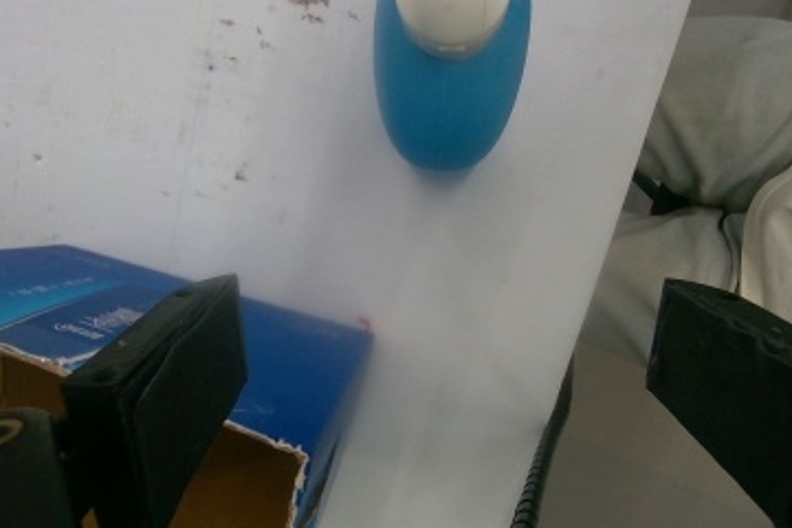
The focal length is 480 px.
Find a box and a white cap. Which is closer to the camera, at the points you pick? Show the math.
Box: pixel (34, 304), depth ~ 23.7 cm
White cap: pixel (452, 27), depth ~ 13.4 cm
Depths: 13.4 < 23.7
Answer: white cap
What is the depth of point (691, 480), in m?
0.947
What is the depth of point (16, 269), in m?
0.276
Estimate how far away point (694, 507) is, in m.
0.956
